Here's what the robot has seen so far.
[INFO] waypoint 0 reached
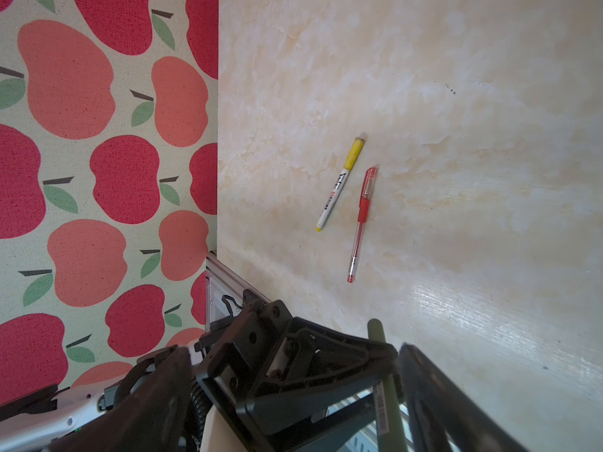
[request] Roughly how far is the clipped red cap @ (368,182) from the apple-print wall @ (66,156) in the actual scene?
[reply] 22.4 inches.
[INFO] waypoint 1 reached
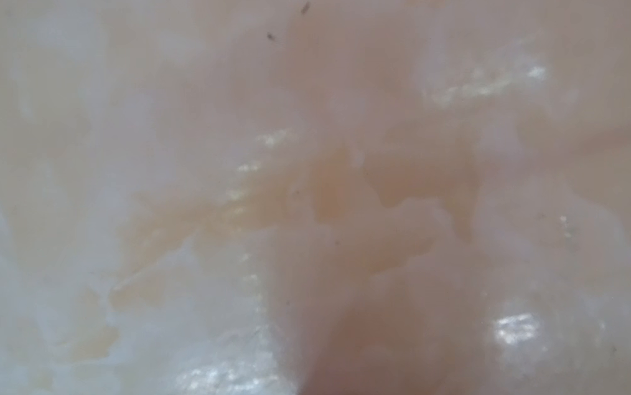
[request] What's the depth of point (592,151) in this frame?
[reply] 2.9 inches.
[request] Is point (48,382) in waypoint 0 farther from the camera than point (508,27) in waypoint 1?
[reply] Yes.
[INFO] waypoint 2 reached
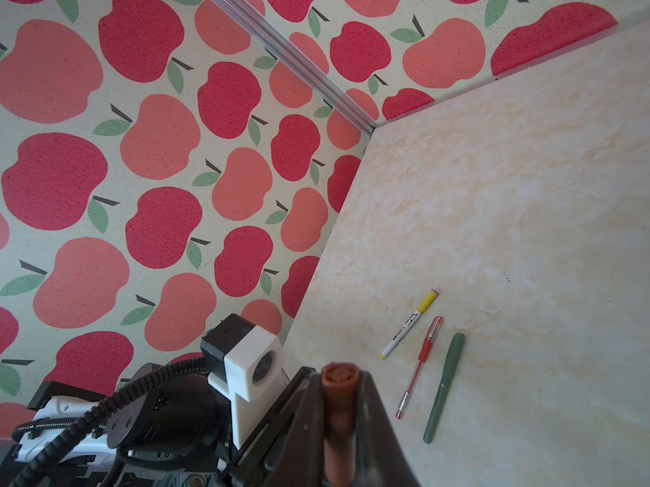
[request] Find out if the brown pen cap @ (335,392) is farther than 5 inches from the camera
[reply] No.
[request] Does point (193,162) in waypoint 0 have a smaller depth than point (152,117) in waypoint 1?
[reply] No.
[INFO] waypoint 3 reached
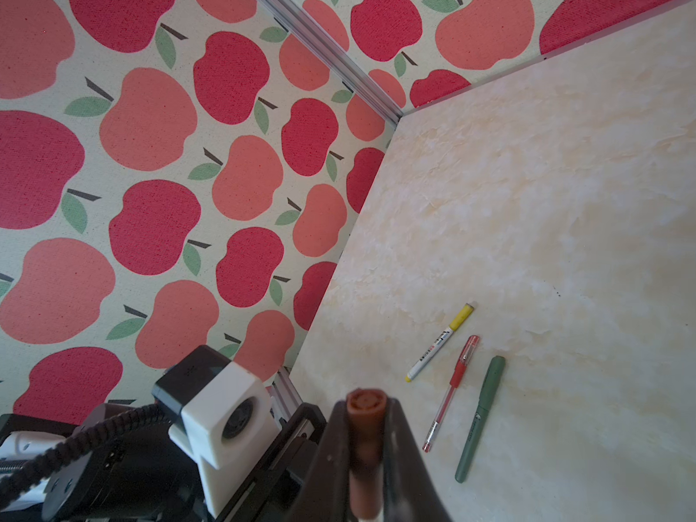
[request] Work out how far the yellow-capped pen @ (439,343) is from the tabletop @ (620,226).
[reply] 9.7 inches.
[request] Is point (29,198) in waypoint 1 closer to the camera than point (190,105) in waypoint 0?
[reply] Yes.
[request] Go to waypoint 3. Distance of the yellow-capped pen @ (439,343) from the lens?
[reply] 16.3 inches.
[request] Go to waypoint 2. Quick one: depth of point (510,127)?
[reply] 17.2 inches.
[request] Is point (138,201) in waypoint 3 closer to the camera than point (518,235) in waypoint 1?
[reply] No.
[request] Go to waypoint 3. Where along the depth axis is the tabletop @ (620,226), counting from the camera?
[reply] 11.4 inches.
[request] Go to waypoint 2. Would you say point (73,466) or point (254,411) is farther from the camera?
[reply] Point (73,466).
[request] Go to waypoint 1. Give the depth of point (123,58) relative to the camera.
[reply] 3.2 inches.
